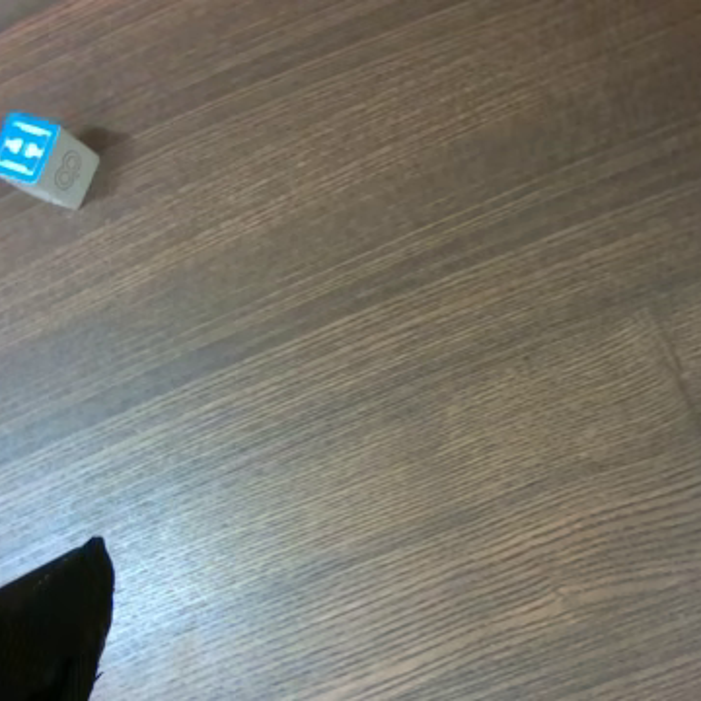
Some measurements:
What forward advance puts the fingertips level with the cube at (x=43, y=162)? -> 22.2 centimeters
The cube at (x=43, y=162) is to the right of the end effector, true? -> no
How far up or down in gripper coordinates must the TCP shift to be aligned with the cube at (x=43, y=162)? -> 3.0 centimeters up
